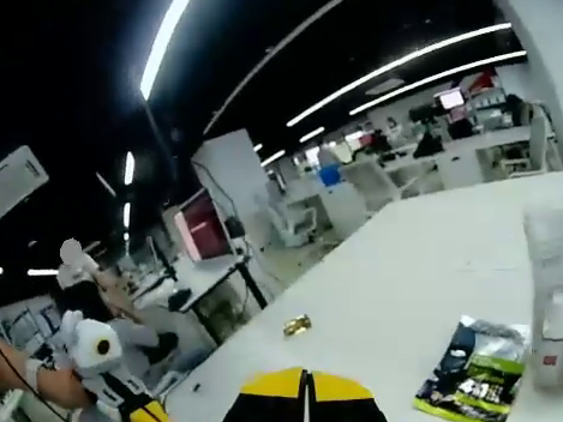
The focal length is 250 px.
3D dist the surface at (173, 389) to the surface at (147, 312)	1.35 meters.
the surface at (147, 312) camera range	1.53 meters.
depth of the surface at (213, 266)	0.79 meters.
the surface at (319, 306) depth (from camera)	0.53 meters.
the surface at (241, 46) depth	2.50 meters.
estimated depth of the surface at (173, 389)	0.44 meters.
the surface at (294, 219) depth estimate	3.03 meters.
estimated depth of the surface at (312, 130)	5.67 meters.
